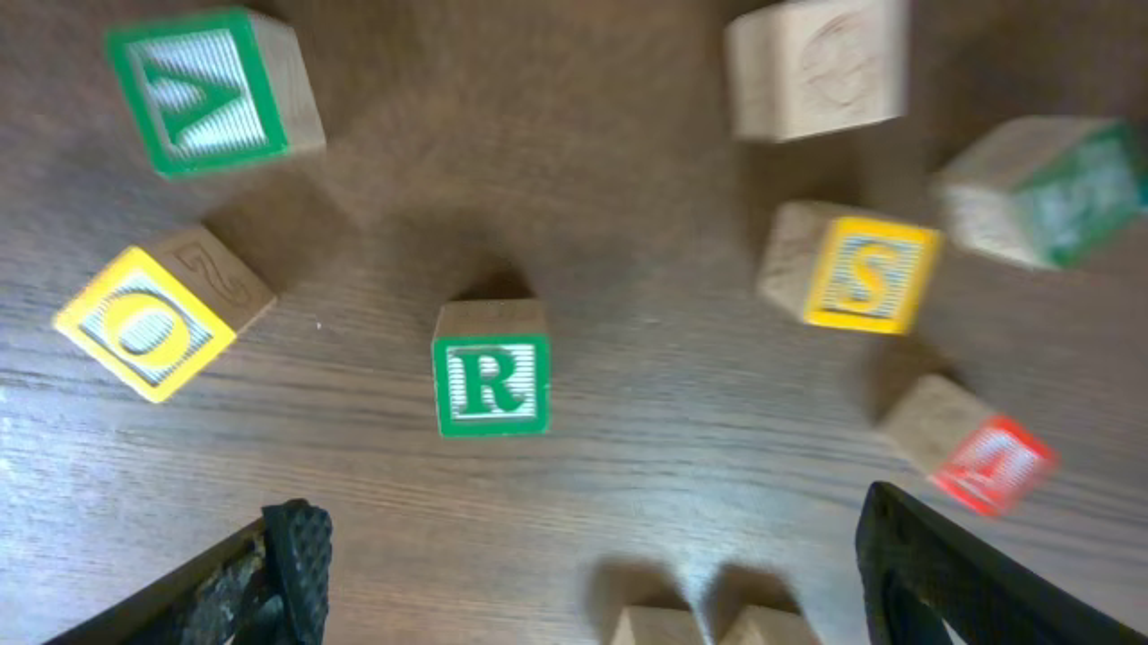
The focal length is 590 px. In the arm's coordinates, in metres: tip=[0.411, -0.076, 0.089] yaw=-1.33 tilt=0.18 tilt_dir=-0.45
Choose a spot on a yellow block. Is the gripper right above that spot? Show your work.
Yellow block: at (137, 321)
Going straight down, the gripper lands at: (542, 373)
Error right in the picture ≈ -0.098 m
Error up in the picture ≈ 0.018 m
Picture right, in the arm's axes = (cos(yaw), sin(yaw)) = (cos(-1.33), sin(-1.33)) = (0.238, -0.971)
Picture up, in the arm's axes = (-sin(yaw), cos(yaw)) = (0.971, 0.238)
Move = error right × picture right + error up × picture up = -0.098 × (0.238, -0.971) + 0.018 × (0.971, 0.238) = (-0.006, 0.099) m
Target = tip + move = (0.411, -0.076) + (-0.006, 0.099) = (0.405, 0.023) m
Distance to move = √((-0.006)² + 0.099²) = 0.099 m
Lined up (within 0.02 m)? 0.099 ≥ 0.02, so no
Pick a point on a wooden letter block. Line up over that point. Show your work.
Wooden letter block: at (492, 341)
Going straight down, the gripper lands at: (542, 373)
Error right in the picture ≈ -0.013 m
Error up in the picture ≈ 0.009 m
Picture right, in the arm's axes = (cos(yaw), sin(yaw)) = (cos(-1.33), sin(-1.33)) = (0.238, -0.971)
Picture up, in the arm's axes = (-sin(yaw), cos(yaw)) = (0.971, 0.238)
Move = error right × picture right + error up × picture up = -0.013 × (0.238, -0.971) + 0.009 × (0.971, 0.238) = (0.006, 0.015) m
Target = tip + move = (0.411, -0.076) + (0.006, 0.015) = (0.417, -0.061) m
Distance to move = √(0.006² + 0.015²) = 0.016 m
Already lined up (within 0.02 m)? 0.016 < 0.02, so yes
